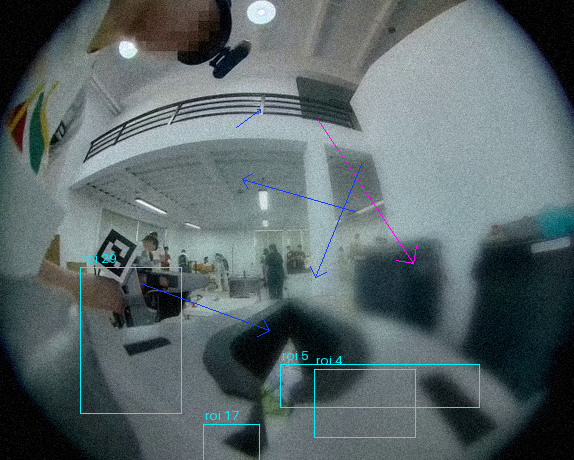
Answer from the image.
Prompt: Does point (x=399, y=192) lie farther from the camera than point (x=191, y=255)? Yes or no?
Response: No.

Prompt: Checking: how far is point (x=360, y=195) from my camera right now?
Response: Approx. 367 centimetres.

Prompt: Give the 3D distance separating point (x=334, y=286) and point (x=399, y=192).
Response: Approx. 129 centimetres.

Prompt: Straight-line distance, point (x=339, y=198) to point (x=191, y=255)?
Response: Approx. 563 centimetres.

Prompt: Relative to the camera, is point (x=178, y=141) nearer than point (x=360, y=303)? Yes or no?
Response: No.

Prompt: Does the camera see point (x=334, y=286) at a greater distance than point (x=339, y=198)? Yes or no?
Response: No.

